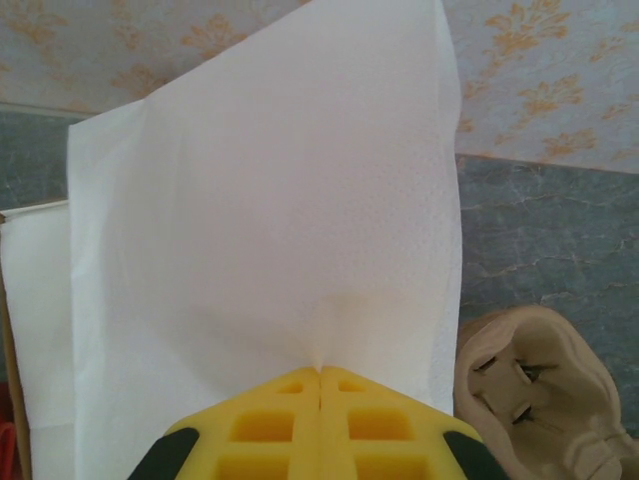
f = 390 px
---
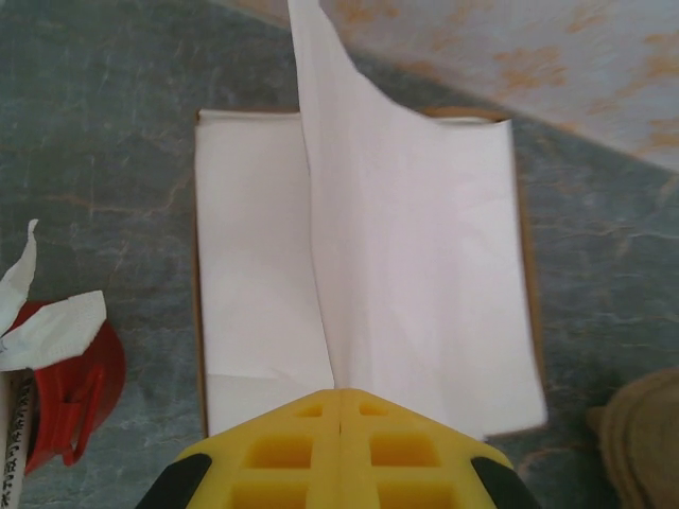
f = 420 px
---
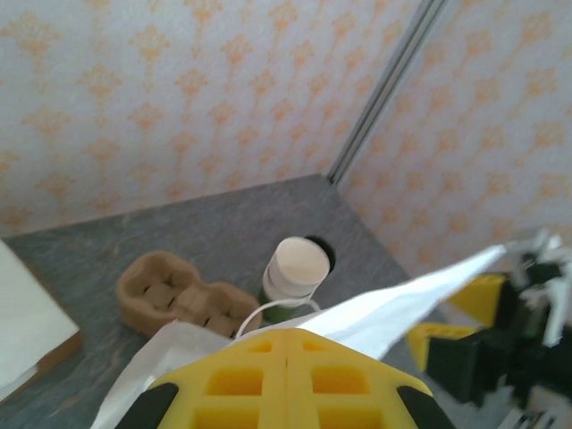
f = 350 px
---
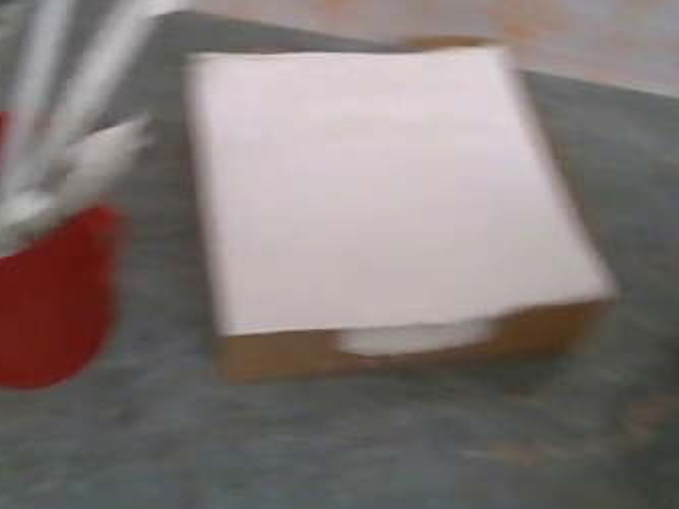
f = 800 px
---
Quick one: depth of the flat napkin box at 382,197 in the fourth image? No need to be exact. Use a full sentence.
Along the camera's viewing axis, the flat napkin box at 382,197 in the fourth image is 44 cm out.

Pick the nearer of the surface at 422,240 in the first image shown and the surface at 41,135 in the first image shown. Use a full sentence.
For the surface at 422,240 in the first image shown versus the surface at 41,135 in the first image shown, closer to the camera is the surface at 422,240 in the first image shown.

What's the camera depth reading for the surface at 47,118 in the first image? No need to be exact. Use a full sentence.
In camera coordinates, the surface at 47,118 in the first image has a depth of 37 cm.

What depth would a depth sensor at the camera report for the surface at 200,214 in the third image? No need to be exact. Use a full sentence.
The surface at 200,214 in the third image lies at roughly 78 cm from the camera.

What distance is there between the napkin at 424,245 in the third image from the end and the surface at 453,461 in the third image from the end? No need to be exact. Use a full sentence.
The vector from the napkin at 424,245 in the third image from the end to the surface at 453,461 in the third image from the end has a length of 20 cm.

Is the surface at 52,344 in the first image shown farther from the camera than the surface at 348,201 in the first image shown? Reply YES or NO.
YES

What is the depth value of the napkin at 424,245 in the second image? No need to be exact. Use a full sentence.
The napkin at 424,245 in the second image appears at a camera distance of 25 cm.

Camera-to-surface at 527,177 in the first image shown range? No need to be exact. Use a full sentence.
The z-distance from the camera to the surface at 527,177 in the first image shown is 44 cm.

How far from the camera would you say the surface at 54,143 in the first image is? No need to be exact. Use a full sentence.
The camera depth at the surface at 54,143 in the first image is 36 cm.

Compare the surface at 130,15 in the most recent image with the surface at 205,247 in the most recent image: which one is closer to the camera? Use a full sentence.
Of the surface at 130,15 in the most recent image and the surface at 205,247 in the most recent image, the camera is closer to the surface at 130,15 in the most recent image.

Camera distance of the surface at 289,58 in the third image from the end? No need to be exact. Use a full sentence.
The range from the camera to the surface at 289,58 in the third image from the end is 32 cm.

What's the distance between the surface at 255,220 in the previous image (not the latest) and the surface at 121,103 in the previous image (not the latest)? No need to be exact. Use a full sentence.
The estimated distance from the surface at 121,103 in the previous image (not the latest) to the surface at 255,220 in the previous image (not the latest) is 38 cm.

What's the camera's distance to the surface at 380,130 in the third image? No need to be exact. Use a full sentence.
The surface at 380,130 in the third image sits 91 cm from the camera.

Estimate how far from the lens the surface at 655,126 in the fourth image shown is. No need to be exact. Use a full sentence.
The surface at 655,126 in the fourth image shown has a depth from the camera of 59 cm.

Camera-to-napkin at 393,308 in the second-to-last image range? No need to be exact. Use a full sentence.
Relative to the camera, the napkin at 393,308 in the second-to-last image sits at a depth of 15 cm.

